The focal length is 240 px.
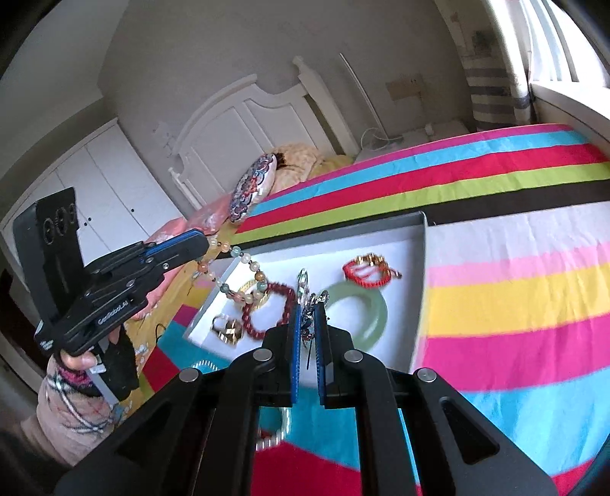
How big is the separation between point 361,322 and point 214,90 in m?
1.543

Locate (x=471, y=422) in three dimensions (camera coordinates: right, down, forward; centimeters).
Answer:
(4.7, 4.9, 4.1)

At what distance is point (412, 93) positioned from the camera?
0.791 metres

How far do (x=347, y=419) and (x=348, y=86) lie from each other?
1176 millimetres

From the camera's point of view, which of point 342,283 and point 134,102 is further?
point 134,102

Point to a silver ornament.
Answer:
(303, 300)

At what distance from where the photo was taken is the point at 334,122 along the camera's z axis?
3.348 ft

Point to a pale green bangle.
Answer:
(375,309)

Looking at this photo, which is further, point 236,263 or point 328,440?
point 236,263

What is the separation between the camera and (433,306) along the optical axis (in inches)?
6.75

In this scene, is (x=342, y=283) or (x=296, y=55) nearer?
(x=342, y=283)

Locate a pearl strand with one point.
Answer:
[272,435]

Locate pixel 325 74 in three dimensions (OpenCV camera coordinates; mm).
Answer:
(88, -839, 875)

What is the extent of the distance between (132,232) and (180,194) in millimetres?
618

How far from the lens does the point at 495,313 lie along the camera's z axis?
131 mm

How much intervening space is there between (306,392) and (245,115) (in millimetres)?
1388

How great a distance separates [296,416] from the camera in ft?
0.523

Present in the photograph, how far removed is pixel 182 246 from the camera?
0.546 ft

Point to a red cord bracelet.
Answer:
[367,269]

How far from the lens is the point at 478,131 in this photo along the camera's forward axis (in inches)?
22.73

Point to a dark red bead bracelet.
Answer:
[267, 309]

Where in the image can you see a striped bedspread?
[514,298]

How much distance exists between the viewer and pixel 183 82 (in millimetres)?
1132
